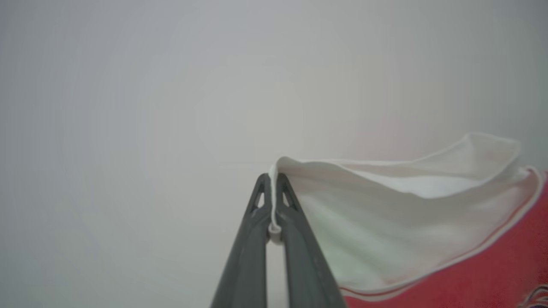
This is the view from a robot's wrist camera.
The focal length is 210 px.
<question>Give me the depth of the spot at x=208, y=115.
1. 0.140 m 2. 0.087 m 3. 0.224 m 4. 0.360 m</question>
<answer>4</answer>
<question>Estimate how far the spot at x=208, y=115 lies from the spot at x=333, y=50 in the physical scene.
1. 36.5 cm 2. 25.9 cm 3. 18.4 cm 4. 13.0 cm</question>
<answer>2</answer>
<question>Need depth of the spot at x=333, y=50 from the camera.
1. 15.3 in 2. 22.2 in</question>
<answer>1</answer>
